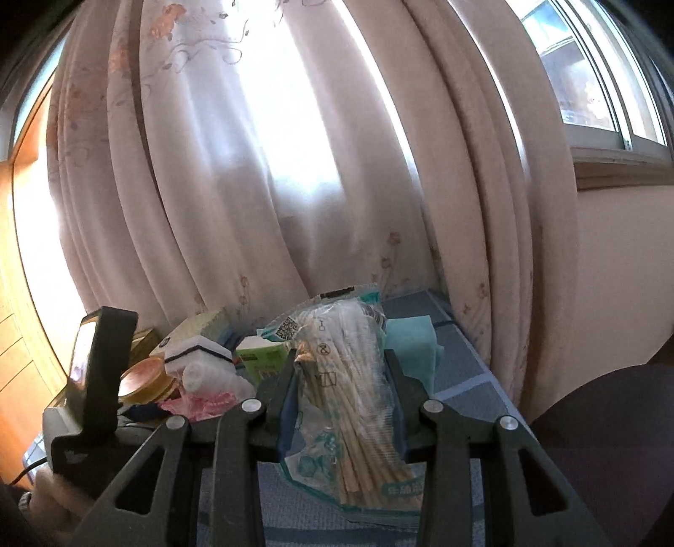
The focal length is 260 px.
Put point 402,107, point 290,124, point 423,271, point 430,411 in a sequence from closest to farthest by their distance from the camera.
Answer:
point 430,411 < point 402,107 < point 290,124 < point 423,271

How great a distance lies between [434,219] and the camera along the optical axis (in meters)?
0.250

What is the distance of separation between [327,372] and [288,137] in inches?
12.55

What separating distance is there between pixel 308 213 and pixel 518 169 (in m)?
0.270

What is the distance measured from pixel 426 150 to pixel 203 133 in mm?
292

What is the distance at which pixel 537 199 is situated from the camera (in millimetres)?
231

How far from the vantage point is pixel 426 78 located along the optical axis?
6.62 inches

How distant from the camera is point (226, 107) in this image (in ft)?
0.889

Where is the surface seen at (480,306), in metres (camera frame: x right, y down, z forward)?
(0.142, 0.017, 0.237)

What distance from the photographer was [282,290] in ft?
1.259

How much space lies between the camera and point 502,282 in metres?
0.221

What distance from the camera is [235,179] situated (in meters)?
0.310

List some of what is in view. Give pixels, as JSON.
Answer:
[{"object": "teal cloth", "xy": [410, 341]}]

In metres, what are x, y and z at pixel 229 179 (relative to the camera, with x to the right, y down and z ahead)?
(-0.152, -0.152, 0.309)

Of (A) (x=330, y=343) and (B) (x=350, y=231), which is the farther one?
(B) (x=350, y=231)

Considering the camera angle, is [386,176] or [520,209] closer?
[520,209]

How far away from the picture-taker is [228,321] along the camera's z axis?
417mm

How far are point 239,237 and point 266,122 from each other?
0.566ft
